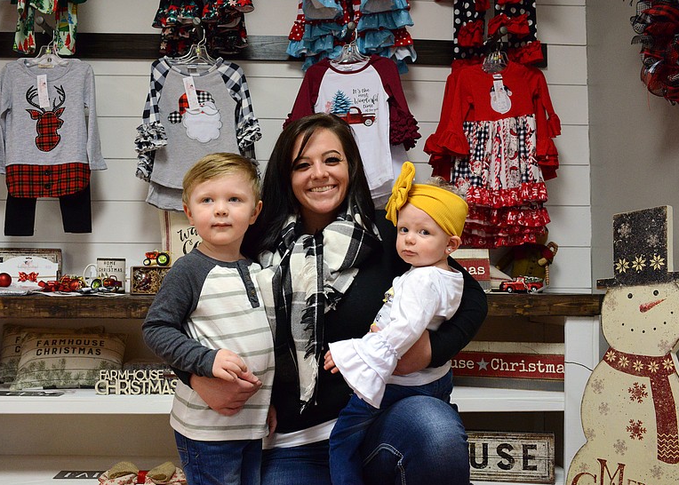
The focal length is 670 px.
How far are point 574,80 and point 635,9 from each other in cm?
49

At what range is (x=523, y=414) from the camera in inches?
111

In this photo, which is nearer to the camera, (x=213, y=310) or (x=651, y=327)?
(x=213, y=310)

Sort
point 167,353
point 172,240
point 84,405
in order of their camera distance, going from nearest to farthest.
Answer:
point 167,353 → point 84,405 → point 172,240

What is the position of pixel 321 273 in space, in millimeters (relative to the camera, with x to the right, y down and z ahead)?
(-43, 72, 1568)

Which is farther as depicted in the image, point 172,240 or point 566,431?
point 172,240

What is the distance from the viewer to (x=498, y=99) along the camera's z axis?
275cm

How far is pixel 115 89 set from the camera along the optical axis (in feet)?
9.38

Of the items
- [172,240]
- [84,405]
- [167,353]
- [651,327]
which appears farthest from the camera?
[172,240]

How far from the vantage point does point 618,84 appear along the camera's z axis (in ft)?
8.77

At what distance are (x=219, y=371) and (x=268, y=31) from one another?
197 centimetres

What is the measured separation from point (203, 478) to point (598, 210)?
82.7 inches

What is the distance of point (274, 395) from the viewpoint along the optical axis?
5.25ft

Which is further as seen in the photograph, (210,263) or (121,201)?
(121,201)

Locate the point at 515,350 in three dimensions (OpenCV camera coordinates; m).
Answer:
(0.63, 0.39, 2.38)

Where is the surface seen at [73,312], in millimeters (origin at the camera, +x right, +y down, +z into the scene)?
(-881, 231, 2198)

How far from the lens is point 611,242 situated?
108 inches

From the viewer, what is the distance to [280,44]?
2881 mm

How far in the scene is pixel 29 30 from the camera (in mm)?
2690

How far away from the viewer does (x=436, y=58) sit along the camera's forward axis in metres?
2.92

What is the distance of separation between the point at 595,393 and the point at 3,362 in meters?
2.10

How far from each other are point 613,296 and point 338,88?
135 cm

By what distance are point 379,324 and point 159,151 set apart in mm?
1505
